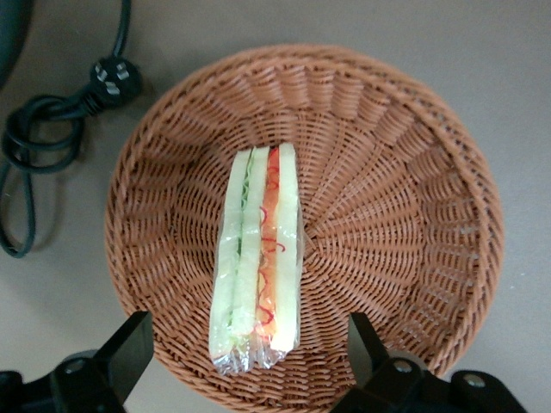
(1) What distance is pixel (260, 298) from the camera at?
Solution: 194 mm
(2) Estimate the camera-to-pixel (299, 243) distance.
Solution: 221 mm
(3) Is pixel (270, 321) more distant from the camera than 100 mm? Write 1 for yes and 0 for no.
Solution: 1
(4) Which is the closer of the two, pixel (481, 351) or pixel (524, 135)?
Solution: Pixel (524, 135)
